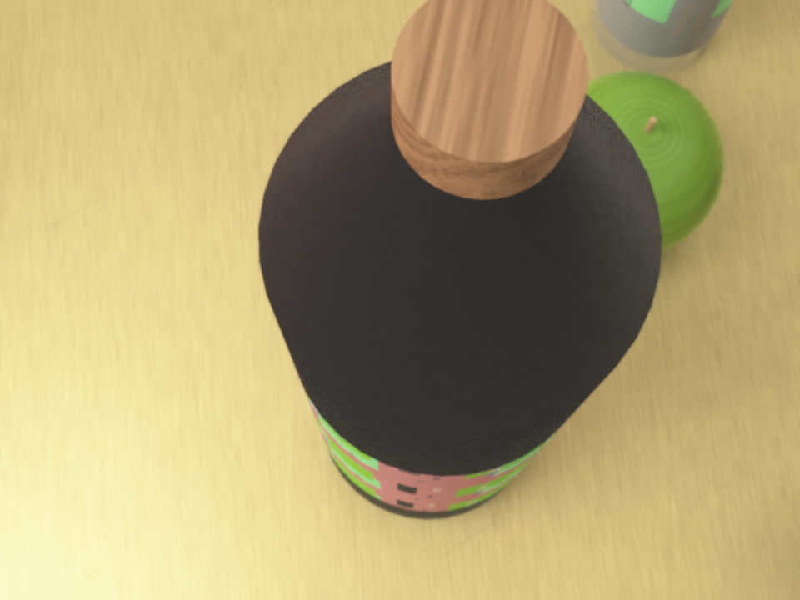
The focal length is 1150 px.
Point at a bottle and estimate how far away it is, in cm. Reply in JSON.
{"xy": [457, 253], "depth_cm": 20.1}
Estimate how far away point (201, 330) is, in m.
0.484
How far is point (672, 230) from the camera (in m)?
0.446
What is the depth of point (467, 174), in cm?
17.7
